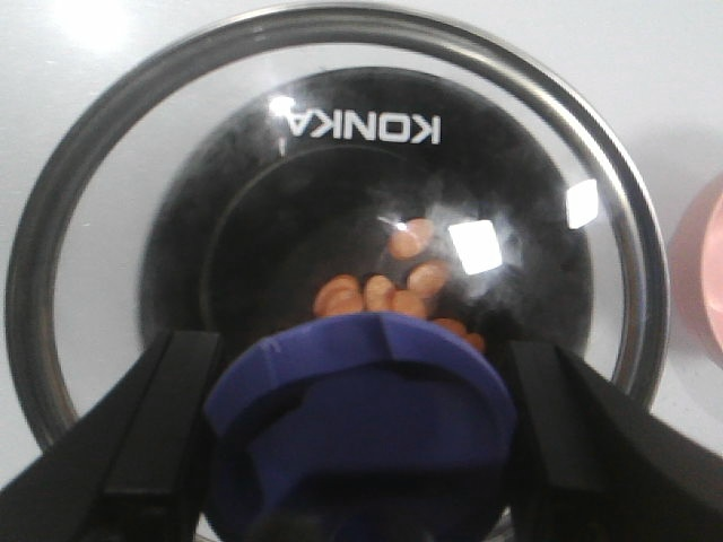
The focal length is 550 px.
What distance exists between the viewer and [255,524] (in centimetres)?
9.2

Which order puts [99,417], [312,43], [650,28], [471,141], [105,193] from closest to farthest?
[99,417] < [312,43] < [471,141] < [105,193] < [650,28]

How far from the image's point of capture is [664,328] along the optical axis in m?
0.171

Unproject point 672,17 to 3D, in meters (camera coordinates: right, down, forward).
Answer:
(0.183, -0.135, 0.330)

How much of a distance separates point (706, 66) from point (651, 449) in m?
0.334

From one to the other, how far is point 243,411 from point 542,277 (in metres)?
0.165

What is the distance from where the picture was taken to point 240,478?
92 mm

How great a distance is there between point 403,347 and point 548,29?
0.287m

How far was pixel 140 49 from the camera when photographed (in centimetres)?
28.6

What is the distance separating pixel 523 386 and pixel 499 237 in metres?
0.143

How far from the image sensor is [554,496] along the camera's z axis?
78mm

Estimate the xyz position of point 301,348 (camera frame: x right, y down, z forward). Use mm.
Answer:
(-10, 16, 86)

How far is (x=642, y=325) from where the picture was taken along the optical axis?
17.2 centimetres

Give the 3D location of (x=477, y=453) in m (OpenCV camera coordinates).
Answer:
(0.019, 0.035, 0.093)

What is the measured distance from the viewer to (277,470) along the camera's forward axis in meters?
0.091

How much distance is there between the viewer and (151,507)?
74mm

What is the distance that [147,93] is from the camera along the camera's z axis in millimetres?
156

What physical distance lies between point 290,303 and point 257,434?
0.171 m

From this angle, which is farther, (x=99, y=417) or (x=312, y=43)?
(x=312, y=43)

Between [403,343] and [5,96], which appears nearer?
[403,343]

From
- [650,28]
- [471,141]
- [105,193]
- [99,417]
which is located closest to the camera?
[99,417]

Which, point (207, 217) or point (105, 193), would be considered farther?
point (105, 193)

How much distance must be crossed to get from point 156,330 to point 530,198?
16.4 cm
